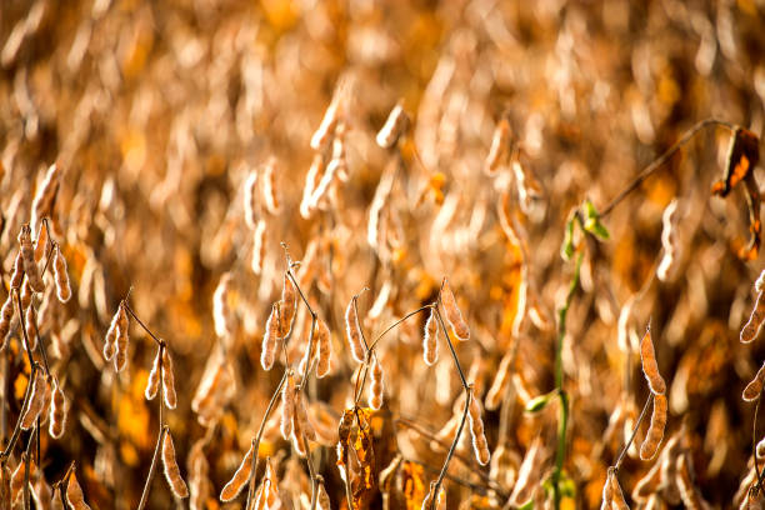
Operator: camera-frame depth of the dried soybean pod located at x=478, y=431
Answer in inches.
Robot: 23.4 in from the camera.
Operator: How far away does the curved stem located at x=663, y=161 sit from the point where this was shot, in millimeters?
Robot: Close to 658 mm.
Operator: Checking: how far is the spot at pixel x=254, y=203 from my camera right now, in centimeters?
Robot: The spot at pixel x=254, y=203 sits about 68.5 cm away.
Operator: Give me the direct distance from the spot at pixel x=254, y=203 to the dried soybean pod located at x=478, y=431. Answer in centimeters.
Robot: Around 21.5 cm.
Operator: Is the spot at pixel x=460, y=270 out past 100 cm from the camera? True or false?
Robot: False.
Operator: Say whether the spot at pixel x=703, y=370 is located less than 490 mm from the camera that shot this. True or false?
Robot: False.
